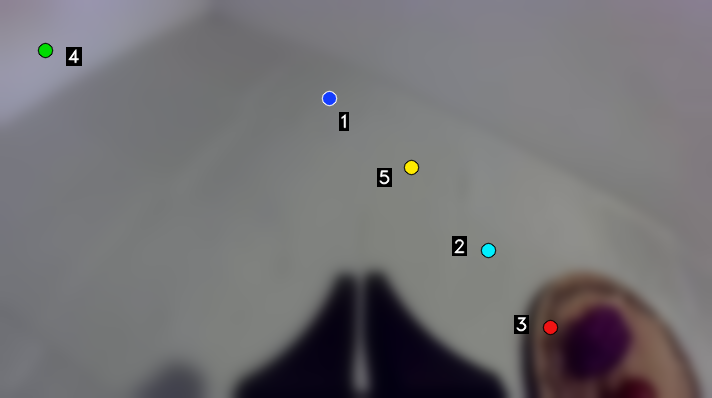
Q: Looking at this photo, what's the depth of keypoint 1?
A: around 58.5 cm
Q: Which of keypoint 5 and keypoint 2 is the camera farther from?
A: keypoint 5
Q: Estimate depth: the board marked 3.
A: around 35.5 cm
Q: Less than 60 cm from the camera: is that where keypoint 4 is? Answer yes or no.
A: yes
